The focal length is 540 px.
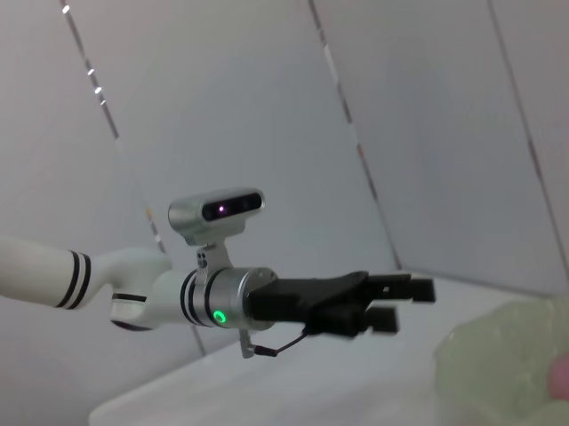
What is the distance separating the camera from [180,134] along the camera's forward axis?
89.3 cm

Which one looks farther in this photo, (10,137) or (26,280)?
(10,137)

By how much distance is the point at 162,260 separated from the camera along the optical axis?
590 mm

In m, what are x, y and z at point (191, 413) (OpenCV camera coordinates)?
(-0.131, 0.265, 0.721)

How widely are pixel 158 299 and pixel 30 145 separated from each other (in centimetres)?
42.7

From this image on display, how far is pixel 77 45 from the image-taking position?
837 millimetres

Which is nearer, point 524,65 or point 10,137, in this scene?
point 524,65

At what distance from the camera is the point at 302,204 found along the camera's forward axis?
972mm

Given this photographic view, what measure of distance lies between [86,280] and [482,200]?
50.6cm

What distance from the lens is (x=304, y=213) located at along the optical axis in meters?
0.974

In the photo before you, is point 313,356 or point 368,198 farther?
point 368,198

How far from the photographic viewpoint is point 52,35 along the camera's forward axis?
830 millimetres

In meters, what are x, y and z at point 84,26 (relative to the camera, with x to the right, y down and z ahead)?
(-0.317, -0.291, 0.838)

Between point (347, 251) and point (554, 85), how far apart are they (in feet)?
1.709

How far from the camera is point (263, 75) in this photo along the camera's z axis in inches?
36.71

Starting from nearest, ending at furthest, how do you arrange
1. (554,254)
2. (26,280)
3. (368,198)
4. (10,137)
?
(26,280) → (554,254) → (10,137) → (368,198)

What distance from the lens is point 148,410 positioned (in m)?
0.774

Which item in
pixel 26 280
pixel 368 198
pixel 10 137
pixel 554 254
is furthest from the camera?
pixel 368 198

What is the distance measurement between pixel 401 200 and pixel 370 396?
1.289 feet

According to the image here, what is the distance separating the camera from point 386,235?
3.354 feet

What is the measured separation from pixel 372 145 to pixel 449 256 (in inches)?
8.95

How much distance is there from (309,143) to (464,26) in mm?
384

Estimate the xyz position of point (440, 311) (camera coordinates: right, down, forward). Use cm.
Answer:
(21.6, 14.0, 77.9)
